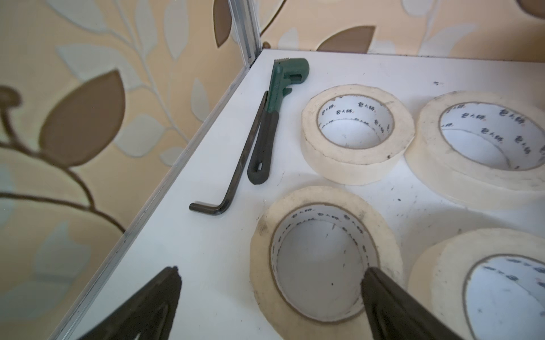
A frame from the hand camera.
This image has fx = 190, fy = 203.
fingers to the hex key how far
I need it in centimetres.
15.1
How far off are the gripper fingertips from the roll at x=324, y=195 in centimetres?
9.2
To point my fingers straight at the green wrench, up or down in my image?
up
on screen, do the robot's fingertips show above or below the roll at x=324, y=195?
below
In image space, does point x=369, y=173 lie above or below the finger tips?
above
